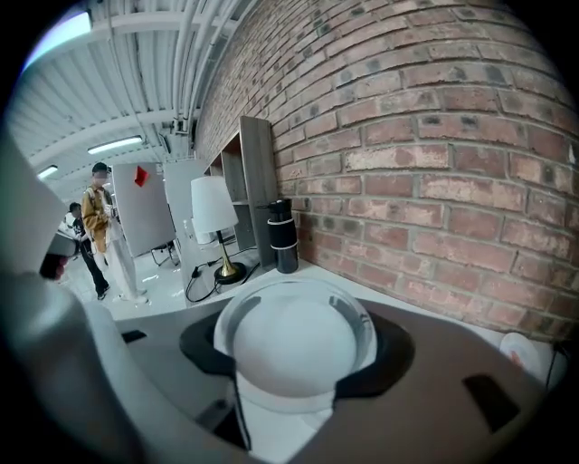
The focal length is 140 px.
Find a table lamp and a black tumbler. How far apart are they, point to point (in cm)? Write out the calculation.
Table lamp: pixel (213, 211), depth ≈ 39.3 cm
Black tumbler: pixel (282, 226), depth ≈ 41.7 cm
Gap in the image plane ≈ 22.1 cm
Depth gap = 41.7 − 39.3 = 2.4 cm
Total distance = √(gap in the image plane² + depth gap²) = √(22.1² + 2.4²) = 22.2 cm
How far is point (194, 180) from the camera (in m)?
0.370
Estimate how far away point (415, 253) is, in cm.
24.1
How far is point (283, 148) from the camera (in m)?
0.469
